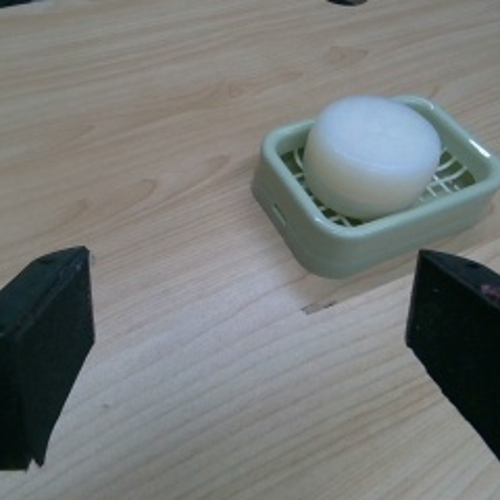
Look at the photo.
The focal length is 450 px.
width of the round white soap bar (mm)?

61 millimetres

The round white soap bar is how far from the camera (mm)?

216 millimetres

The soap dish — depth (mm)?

216 millimetres

